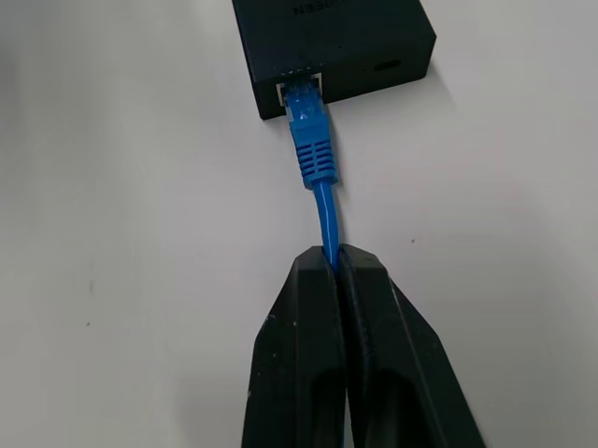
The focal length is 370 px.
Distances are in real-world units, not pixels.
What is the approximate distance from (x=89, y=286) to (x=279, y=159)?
0.07 metres

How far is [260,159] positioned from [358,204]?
35mm

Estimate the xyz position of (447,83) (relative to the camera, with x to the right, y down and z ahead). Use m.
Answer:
(0.052, -0.048, 0.124)

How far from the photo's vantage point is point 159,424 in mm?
97

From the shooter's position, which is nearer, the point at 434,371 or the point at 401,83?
the point at 434,371

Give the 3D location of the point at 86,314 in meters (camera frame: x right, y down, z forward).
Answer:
(-0.063, 0.027, 0.110)

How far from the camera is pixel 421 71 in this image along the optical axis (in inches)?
4.83

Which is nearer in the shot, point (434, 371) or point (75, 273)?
point (434, 371)

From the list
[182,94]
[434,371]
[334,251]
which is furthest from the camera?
[182,94]

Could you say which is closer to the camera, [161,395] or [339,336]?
[339,336]

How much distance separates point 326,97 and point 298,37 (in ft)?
0.07

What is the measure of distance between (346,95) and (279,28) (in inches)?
1.17

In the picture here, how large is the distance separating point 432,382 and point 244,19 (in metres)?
0.11

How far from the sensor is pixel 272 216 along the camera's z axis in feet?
0.38

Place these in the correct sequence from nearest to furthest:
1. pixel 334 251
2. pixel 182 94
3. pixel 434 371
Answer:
pixel 434 371 < pixel 334 251 < pixel 182 94

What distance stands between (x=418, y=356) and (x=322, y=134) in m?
0.07

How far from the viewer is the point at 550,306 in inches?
3.90

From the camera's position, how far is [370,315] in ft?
0.22

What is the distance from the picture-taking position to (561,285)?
101mm

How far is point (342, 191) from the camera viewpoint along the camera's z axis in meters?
0.12

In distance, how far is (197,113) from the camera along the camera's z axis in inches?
5.05

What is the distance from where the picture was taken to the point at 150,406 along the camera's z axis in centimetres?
9.9

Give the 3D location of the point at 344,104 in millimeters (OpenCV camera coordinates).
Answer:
(17, -41, 125)
